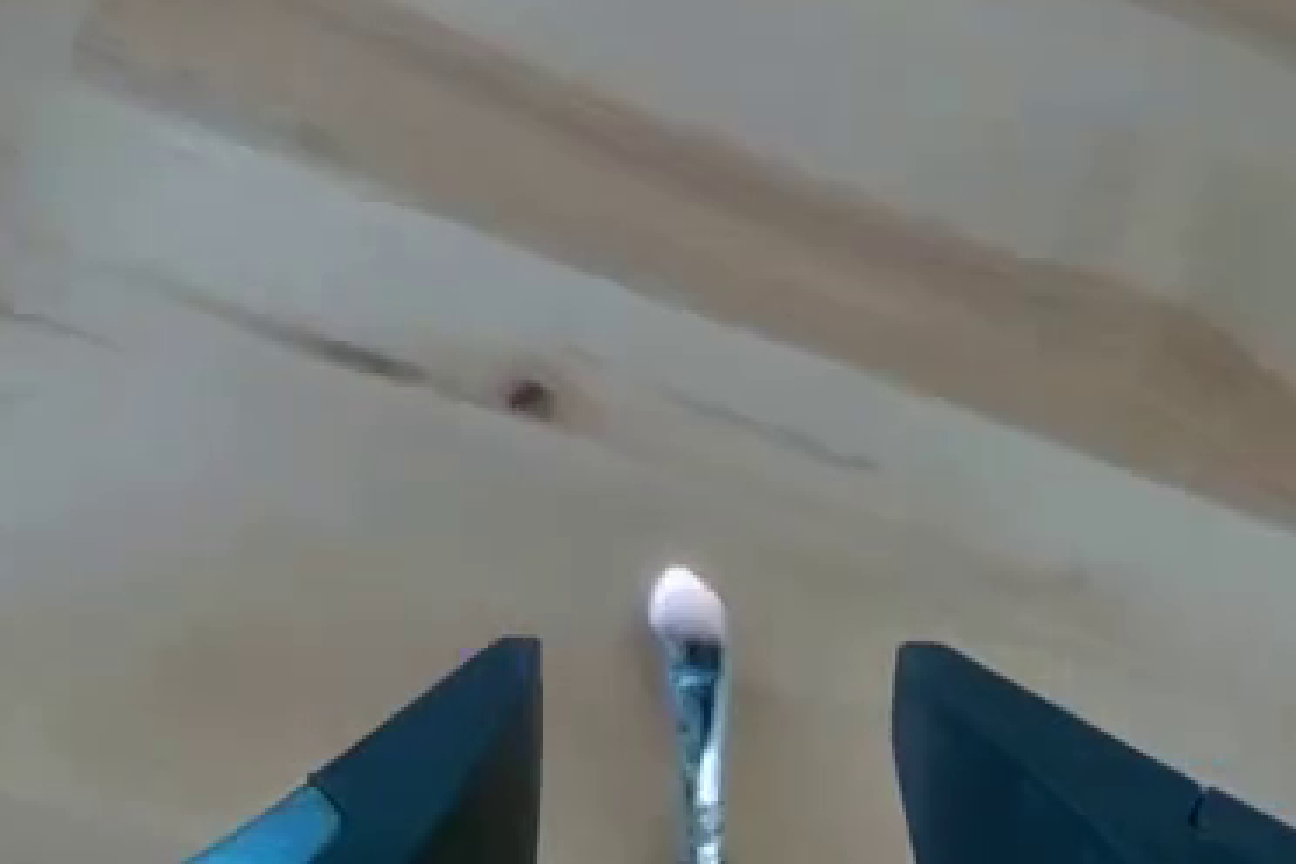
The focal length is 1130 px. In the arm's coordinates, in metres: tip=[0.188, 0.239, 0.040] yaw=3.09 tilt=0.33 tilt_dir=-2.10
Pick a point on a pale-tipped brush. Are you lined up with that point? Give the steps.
Pale-tipped brush: pixel (702, 827)
Spot straight below the gripper: (675, 642)
Error right in the picture ≈ 0.004 m
Error up in the picture ≈ -0.025 m
Picture right, in the arm's axes = (cos(yaw), sin(yaw)) = (cos(3.09), sin(3.09)) = (-0.999, 0.052)
Picture up, in the arm's axes = (-sin(yaw), cos(yaw)) = (-0.052, -0.999)
Move = error right × picture right + error up × picture up = 0.004 × (-0.999, 0.052) + (-0.025) × (-0.052, -0.999) = (-0.003, 0.025) m
Target = tip + move = (0.188, 0.239) + (-0.003, 0.025) = (0.185, 0.264) m
Distance to move = √((-0.003)² + 0.025²) = 0.025 m
Lined up (within 0.02 m)? 0.025 ≥ 0.02, so no
